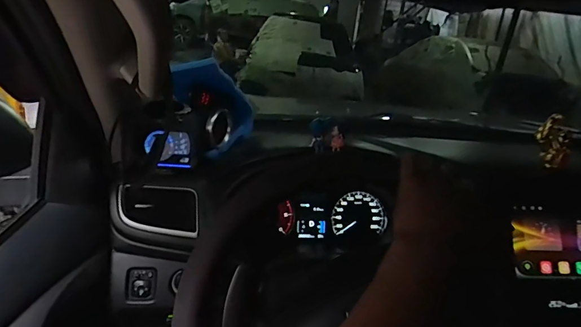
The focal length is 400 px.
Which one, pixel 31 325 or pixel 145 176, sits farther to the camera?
pixel 145 176

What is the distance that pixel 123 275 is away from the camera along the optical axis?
584mm

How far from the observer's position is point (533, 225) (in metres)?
0.614

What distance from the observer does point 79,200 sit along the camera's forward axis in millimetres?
570

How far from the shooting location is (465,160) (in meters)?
0.858

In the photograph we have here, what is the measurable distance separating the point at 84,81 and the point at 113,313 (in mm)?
330

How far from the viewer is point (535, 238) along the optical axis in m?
0.601

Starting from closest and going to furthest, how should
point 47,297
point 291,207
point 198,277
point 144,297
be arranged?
point 198,277, point 47,297, point 144,297, point 291,207

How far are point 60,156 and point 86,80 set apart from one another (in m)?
0.175

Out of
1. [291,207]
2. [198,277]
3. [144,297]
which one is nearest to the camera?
[198,277]

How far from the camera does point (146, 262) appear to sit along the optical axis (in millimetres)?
594

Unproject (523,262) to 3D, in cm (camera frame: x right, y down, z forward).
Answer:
(34.9, 14.8, 60.0)

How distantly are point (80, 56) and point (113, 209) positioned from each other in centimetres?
28.7

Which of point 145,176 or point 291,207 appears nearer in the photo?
point 145,176

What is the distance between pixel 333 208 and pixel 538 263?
323 millimetres

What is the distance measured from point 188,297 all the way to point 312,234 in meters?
0.338

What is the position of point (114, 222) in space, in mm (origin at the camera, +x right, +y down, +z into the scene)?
(-260, 87, 592)

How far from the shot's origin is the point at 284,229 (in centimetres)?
69.7

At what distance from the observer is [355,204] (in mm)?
717

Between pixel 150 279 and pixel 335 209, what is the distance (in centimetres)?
32.4

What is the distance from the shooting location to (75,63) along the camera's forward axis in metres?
0.389

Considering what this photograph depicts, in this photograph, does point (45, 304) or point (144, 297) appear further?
point (144, 297)

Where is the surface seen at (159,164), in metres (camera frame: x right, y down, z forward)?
(-0.204, 0.002, 0.625)
